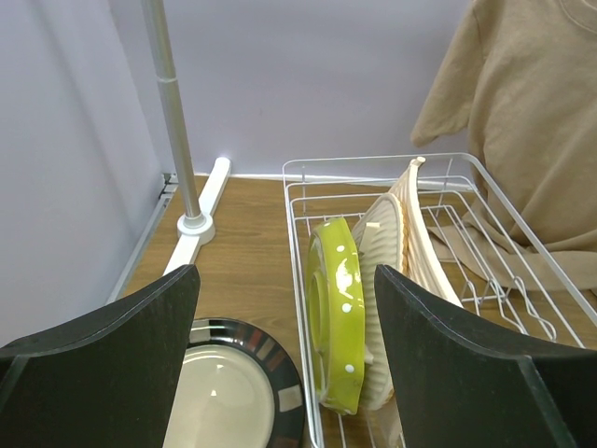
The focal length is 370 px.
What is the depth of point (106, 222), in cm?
55.4
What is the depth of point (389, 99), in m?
0.619
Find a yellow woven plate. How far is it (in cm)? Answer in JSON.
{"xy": [332, 280], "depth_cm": 29.5}
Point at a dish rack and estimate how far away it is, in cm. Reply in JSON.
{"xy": [548, 316], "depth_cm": 49.9}
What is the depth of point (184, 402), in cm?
40.4
